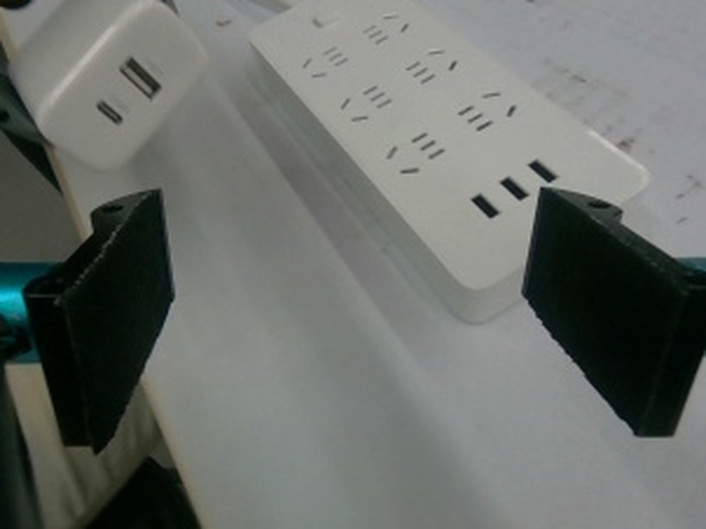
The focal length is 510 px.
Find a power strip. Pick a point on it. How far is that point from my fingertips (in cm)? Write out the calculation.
Where the fingertips would meet: pixel (348, 277), depth ~ 11.2 cm
Power strip: pixel (445, 120), depth ~ 22.7 cm
Forward = object depth - fingertip depth = 22.7 - 11.2 = 11.5 cm
Right of the fingertips ~ 5.3 cm
Down from the fingertips ~ -6.3 cm
Total distance = sqrt(forward**2 + right**2 + down**2) = sqrt(11.5**2 + 5.3**2 + (-6.3)**2) = 14.1 cm
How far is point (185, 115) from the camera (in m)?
0.322
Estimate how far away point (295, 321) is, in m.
0.224
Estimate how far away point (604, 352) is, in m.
0.087
